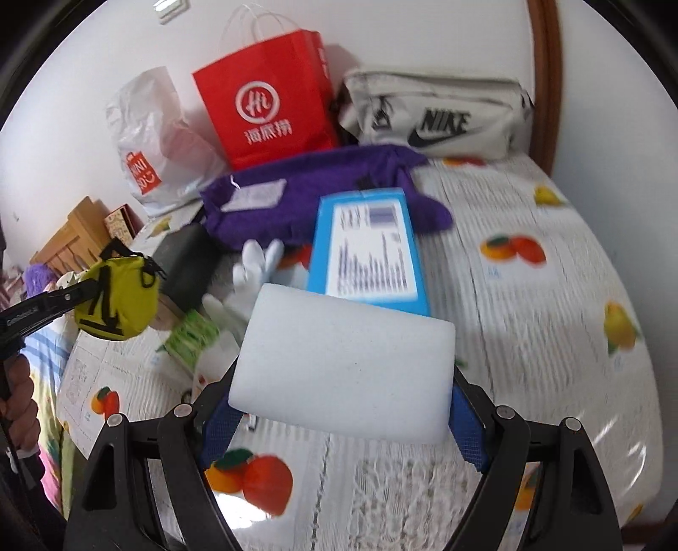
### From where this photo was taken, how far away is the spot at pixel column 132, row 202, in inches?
roughly 25.9 in

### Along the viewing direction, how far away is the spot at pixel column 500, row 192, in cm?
roughly 32.7 cm

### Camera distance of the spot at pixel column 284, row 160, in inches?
roughly 16.9 in

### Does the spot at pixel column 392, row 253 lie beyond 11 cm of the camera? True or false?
true

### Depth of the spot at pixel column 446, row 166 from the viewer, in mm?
roughly 393 mm

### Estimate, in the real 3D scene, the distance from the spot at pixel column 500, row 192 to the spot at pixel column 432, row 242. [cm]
roughly 17.2 cm

